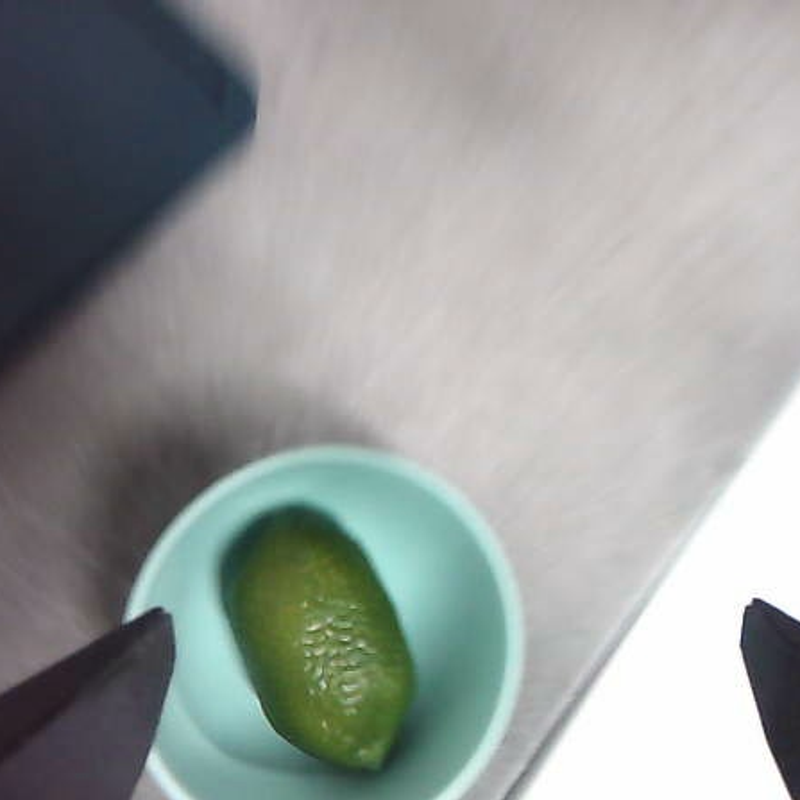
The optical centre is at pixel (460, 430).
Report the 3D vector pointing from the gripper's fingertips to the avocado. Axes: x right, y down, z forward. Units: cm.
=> [-4.5, 3.4, 13.2]
